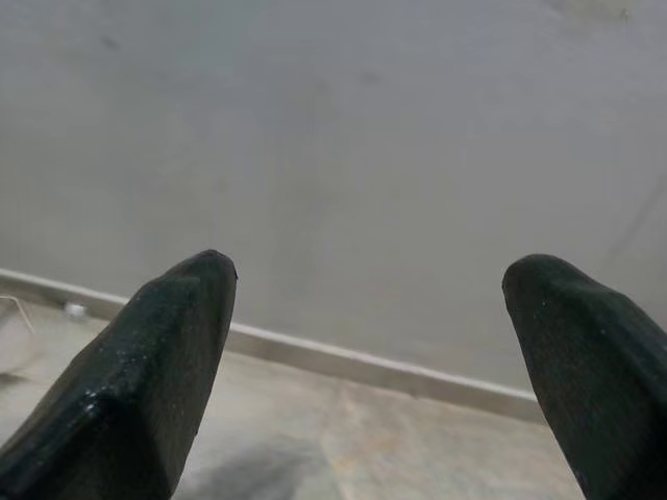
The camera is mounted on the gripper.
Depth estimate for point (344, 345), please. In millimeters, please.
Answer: 914 mm
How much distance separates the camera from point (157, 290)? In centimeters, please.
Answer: 7.3 cm
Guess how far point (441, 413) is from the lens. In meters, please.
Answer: 0.927 m
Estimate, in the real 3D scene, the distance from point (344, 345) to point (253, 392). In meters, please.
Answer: 0.217 m
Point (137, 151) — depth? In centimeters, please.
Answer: 77.7 cm
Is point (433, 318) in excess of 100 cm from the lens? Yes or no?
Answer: no
